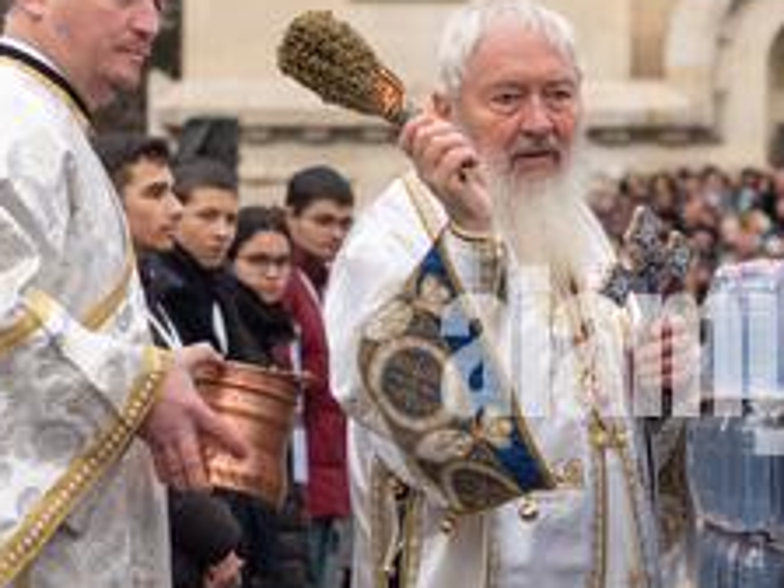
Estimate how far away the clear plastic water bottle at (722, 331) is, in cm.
544.9
